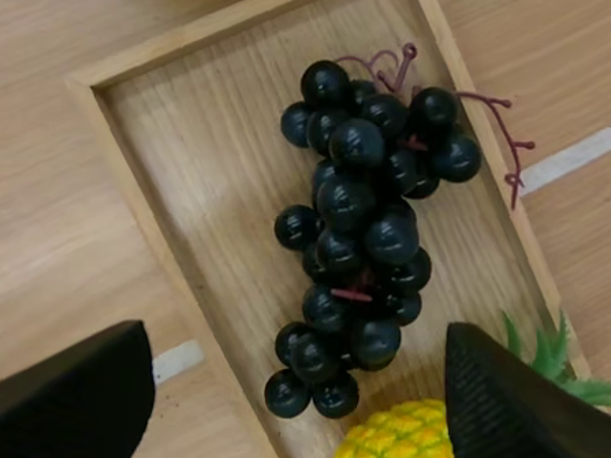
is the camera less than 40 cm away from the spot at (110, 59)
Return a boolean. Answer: true
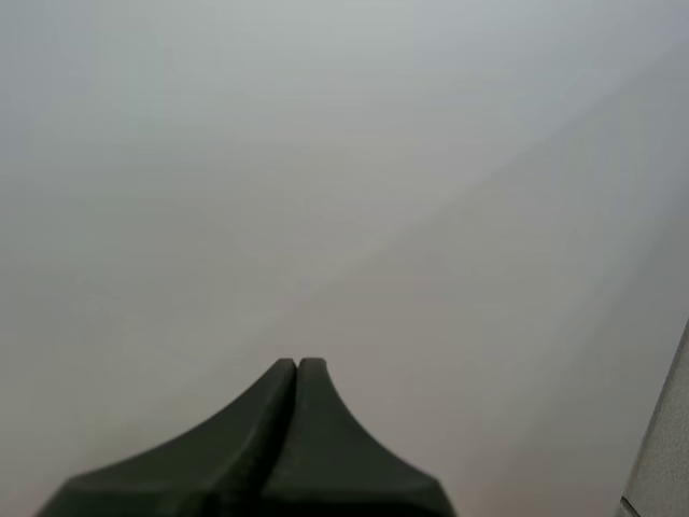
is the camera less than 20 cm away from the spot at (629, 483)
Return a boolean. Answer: false
